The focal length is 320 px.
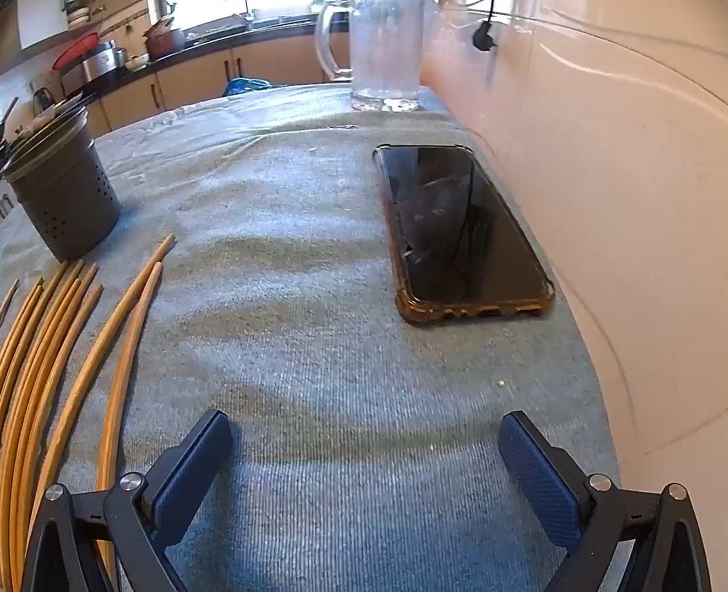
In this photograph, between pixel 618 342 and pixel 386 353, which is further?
pixel 618 342

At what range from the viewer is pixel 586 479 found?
0.197 ft

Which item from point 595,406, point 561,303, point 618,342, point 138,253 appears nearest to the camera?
point 595,406

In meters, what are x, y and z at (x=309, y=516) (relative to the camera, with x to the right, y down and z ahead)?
(-0.019, 0.075, 0.090)

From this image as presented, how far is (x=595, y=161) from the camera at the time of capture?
0.811 feet

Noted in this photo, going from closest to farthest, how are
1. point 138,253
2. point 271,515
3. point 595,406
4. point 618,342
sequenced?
1. point 271,515
2. point 595,406
3. point 138,253
4. point 618,342

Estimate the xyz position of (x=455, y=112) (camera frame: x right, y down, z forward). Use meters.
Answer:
(0.209, -0.428, 0.638)

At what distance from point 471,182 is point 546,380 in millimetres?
144

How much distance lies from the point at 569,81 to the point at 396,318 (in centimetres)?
35.7

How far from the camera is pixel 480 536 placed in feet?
0.28

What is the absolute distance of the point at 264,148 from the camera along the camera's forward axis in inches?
10.27

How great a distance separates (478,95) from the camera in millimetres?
499

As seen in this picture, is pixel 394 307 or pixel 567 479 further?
pixel 394 307

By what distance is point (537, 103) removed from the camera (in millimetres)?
326

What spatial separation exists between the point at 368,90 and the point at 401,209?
228mm

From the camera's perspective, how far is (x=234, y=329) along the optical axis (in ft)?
0.46

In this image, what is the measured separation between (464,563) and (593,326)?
29.6 cm

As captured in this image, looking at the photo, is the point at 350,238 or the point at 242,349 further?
the point at 350,238

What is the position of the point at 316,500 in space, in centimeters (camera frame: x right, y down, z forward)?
(-1.7, 7.0, 9.4)

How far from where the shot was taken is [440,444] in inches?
4.25

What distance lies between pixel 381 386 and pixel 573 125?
357mm

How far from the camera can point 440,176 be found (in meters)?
0.21

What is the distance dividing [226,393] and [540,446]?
11.9cm
